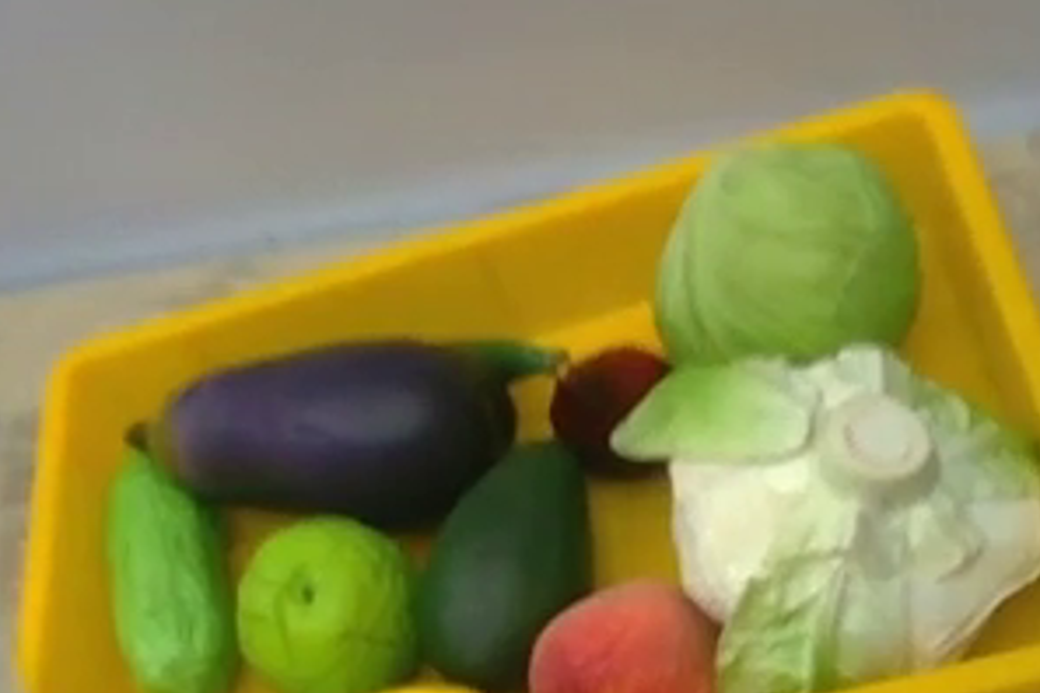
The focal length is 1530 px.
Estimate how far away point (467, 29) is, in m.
0.630
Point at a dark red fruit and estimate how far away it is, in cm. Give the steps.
Position in the image: (611, 379)
Endpoints: (602, 472), (611, 350)
Span in the image = √((611 − 602)² + (472 − 350)²) = 122 px
Physical span ≈ 4.5 cm
Distance from the camera = focal length × physical span ÷ span in the image = 1530 × 4.5 ÷ 122 = 56.4 cm
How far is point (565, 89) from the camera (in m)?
0.651
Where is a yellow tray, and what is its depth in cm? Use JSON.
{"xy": [537, 274], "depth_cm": 61.2}
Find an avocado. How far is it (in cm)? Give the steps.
Position in the image: (505, 572)
Endpoints: (440, 674), (576, 462)
Span in the image = √((576 − 440)² + (674 − 462)²) = 252 px
Physical span ≈ 9.0 cm
Distance from the camera = focal length × physical span ÷ span in the image = 1530 × 9.0 ÷ 252 = 54.6 cm
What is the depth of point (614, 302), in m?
0.628
